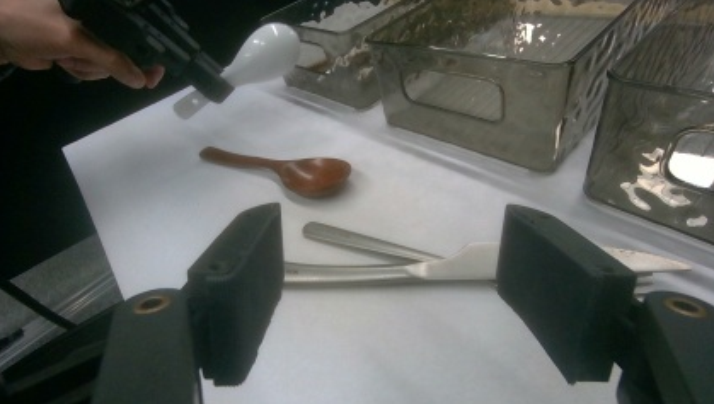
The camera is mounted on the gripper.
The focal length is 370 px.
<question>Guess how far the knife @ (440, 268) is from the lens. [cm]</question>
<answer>Estimated at 20.2 centimeters.</answer>
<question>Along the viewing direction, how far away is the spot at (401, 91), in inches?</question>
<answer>Roughly 11.5 inches from the viewpoint.</answer>
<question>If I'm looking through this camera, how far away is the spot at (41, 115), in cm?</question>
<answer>Around 106.9 centimeters.</answer>
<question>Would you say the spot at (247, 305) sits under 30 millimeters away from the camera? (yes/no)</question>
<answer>no</answer>
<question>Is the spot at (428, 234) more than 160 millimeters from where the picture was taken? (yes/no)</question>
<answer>yes</answer>
